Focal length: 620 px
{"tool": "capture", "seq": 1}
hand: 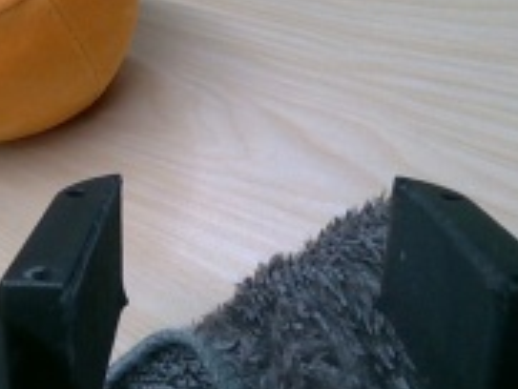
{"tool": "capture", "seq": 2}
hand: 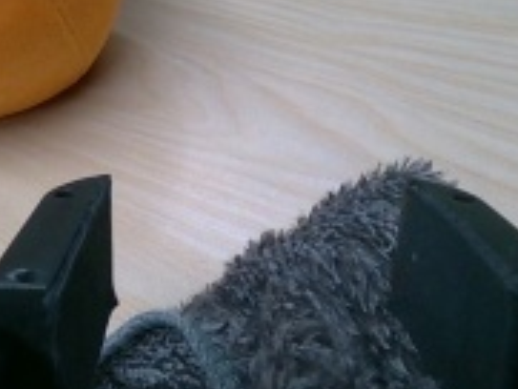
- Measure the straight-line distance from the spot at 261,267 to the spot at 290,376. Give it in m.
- 0.037 m
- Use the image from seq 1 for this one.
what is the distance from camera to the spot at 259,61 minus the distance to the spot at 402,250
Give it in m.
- 0.165 m
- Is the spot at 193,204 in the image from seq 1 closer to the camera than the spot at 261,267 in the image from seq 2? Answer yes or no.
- no
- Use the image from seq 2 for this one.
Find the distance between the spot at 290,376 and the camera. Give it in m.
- 0.117 m
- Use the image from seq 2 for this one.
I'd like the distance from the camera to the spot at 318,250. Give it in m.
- 0.144 m
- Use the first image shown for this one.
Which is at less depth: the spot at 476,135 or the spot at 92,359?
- the spot at 92,359
